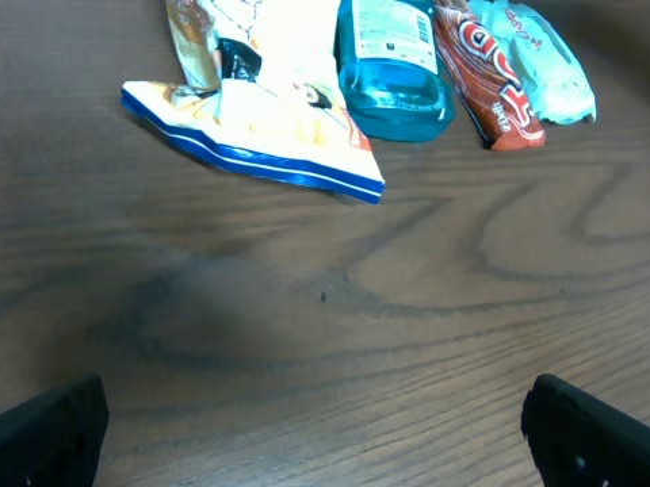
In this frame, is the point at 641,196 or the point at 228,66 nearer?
the point at 228,66

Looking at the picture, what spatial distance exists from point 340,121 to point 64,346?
16.4 cm

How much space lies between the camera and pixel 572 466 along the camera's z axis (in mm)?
83

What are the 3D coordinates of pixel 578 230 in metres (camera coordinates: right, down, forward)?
(0.183, -0.009, 0.320)

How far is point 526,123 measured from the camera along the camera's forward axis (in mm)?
320

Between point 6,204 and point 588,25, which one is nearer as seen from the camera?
point 6,204

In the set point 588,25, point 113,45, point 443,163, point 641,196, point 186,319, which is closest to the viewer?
point 186,319

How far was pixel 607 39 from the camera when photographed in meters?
0.431

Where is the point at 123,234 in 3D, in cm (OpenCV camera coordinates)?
(-10.2, -0.4, 21.9)

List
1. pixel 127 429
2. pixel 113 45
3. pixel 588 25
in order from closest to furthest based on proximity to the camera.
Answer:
pixel 127 429, pixel 113 45, pixel 588 25

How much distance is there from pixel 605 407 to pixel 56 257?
0.219 meters

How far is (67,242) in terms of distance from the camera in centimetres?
20.8

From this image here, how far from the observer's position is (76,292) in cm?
20.2

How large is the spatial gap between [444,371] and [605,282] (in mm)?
151

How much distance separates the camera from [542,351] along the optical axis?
27.1 cm

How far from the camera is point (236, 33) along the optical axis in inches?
7.77

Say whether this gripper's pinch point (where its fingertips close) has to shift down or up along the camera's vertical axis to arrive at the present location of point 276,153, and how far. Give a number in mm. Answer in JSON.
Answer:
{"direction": "up", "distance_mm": 77}

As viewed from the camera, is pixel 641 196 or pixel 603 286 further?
pixel 641 196

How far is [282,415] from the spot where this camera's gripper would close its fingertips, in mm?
127

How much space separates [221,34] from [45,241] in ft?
0.419

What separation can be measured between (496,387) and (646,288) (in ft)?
0.516

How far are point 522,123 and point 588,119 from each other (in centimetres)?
9.9

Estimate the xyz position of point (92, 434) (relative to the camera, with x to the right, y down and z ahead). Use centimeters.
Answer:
(-5.1, 4.2, 9.4)

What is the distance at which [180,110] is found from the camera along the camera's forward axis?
194 mm

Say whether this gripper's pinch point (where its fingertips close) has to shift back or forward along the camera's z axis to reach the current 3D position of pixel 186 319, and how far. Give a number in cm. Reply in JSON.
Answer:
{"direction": "forward", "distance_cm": 11.8}

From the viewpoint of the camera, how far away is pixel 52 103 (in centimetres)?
23.3

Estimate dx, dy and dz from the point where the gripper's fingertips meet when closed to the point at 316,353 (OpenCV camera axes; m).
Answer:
(-0.001, 0.023, 0.132)
